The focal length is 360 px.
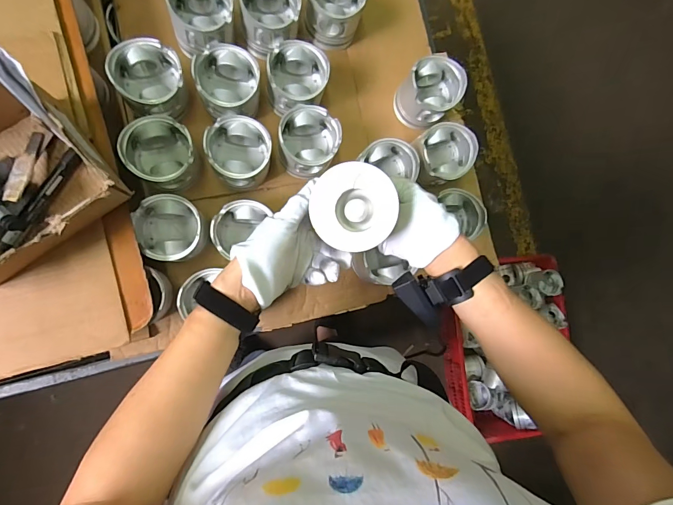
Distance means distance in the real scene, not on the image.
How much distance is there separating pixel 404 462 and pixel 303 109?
48.6 centimetres

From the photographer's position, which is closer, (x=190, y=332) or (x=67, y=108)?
(x=190, y=332)

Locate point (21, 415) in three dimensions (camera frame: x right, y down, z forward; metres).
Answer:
(-0.971, 0.503, 1.125)

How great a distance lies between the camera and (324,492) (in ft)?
0.678

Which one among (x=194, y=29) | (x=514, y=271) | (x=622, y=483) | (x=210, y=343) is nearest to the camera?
(x=622, y=483)

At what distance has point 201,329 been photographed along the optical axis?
1.114 feet

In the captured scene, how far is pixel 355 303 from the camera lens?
2.066 ft

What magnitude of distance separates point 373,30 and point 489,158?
0.994 m

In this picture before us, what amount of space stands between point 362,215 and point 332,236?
4.0 cm

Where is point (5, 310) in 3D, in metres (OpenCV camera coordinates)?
(-0.401, 0.071, 0.442)

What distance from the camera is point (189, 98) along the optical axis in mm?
583

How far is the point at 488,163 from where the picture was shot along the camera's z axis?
1.486 m

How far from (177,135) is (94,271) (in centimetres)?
22.8

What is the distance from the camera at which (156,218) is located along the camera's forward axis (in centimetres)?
54.6

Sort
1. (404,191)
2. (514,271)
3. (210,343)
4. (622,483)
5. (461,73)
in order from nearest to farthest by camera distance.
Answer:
(622,483) < (210,343) < (404,191) < (461,73) < (514,271)

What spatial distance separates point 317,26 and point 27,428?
1.423 metres

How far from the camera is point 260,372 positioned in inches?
15.16

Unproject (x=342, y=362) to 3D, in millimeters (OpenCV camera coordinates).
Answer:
(7, 118, 390)

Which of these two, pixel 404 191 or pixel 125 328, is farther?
pixel 125 328

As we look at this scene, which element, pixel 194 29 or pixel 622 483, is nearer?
pixel 622 483

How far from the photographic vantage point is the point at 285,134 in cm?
59.1

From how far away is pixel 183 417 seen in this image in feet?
1.044

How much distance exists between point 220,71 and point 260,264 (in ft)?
1.182
